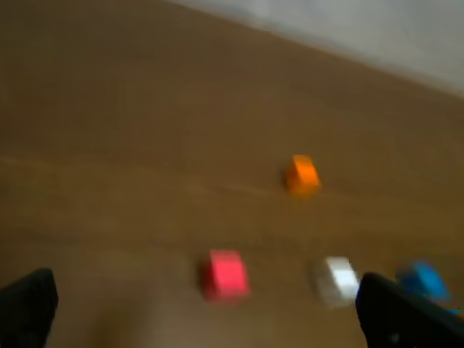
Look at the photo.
Operator: Split the photo with one vertical cut so the red cube at x=225, y=286 and the orange cube at x=301, y=178 land in different parts: is the red cube at x=225, y=286 in the right or left part?
Robot: left
Operator: Setting something down next to the orange cube at x=301, y=178 but not between the orange cube at x=301, y=178 and the red cube at x=225, y=286, which side of the orange cube at x=301, y=178 should it go, right or left?
Robot: right
Operator: If you convert top-origin pixel y to y-up coordinates using y' = height - y, which has the larger y', the red cube at x=225, y=286 or the orange cube at x=301, y=178?
Robot: the orange cube
